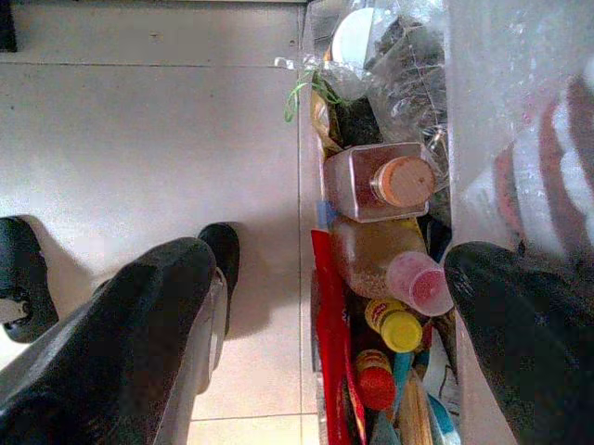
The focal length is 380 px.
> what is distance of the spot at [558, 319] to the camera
around 2.5 inches
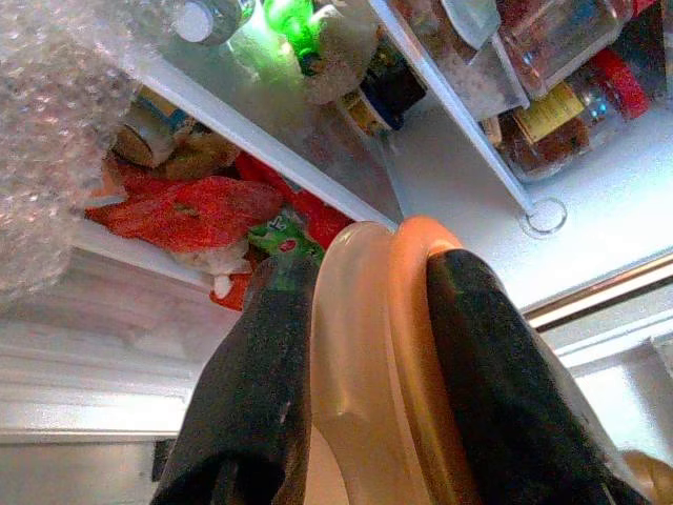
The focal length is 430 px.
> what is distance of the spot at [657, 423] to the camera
around 16.1 inches
